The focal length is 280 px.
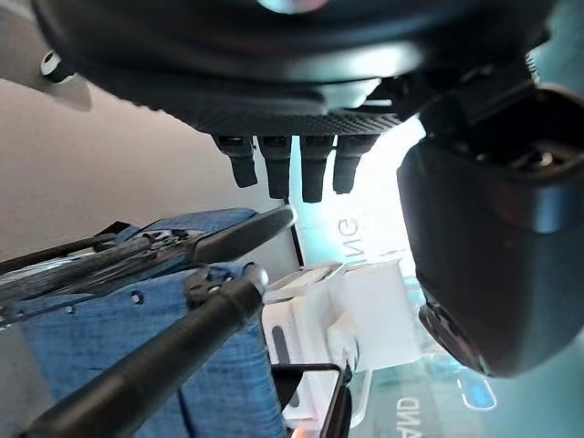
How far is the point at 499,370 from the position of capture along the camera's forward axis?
0.245 ft

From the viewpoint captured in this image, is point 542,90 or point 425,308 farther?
point 425,308

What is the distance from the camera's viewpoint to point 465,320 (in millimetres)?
77

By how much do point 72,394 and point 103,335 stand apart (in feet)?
0.871

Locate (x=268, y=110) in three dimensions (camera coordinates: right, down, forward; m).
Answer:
(-0.008, -0.028, 0.065)

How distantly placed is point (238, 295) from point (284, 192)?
70mm

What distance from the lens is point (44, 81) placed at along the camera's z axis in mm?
772

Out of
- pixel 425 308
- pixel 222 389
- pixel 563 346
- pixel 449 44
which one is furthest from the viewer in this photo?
pixel 222 389

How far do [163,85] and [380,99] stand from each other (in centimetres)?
4.8

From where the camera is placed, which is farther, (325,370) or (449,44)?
(325,370)

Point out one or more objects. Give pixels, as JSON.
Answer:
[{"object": "handle", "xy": [156, 360]}]

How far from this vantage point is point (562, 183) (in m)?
0.048

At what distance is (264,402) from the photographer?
0.882ft

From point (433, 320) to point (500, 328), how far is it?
23 millimetres

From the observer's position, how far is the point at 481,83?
0.180 ft

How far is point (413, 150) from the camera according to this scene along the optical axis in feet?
0.227

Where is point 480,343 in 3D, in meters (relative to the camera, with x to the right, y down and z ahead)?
(0.049, 0.032, 0.076)

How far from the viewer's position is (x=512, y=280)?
2.37 inches
